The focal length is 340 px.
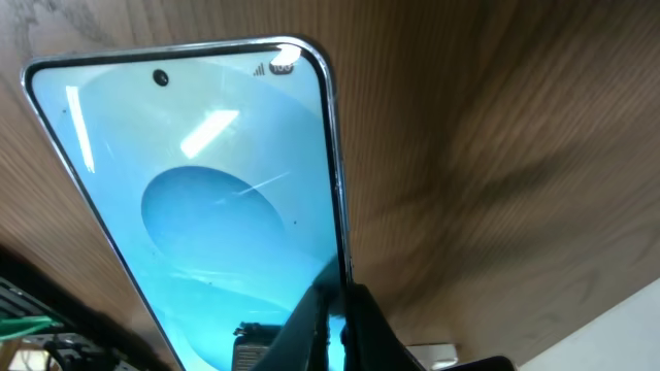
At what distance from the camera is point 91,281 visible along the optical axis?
0.369m

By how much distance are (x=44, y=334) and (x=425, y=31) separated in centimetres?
51.9

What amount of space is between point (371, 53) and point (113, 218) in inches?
5.92

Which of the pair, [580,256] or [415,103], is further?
[580,256]

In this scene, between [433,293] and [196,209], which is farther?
[433,293]

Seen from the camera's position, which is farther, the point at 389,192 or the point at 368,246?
the point at 368,246

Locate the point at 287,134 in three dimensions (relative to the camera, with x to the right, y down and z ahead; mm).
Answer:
(-10, -11, 72)

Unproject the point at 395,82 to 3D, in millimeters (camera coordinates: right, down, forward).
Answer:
(38, -62, 200)

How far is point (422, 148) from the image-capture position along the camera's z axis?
241mm

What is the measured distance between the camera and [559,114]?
222 mm

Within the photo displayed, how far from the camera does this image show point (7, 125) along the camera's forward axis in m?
0.212

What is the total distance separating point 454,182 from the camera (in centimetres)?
27.0

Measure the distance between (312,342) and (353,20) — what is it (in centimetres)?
15.9

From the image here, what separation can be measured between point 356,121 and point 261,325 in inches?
5.87

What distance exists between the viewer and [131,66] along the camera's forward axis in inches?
2.68

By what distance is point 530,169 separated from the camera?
26.1 cm

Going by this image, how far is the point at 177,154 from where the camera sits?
7.7 cm
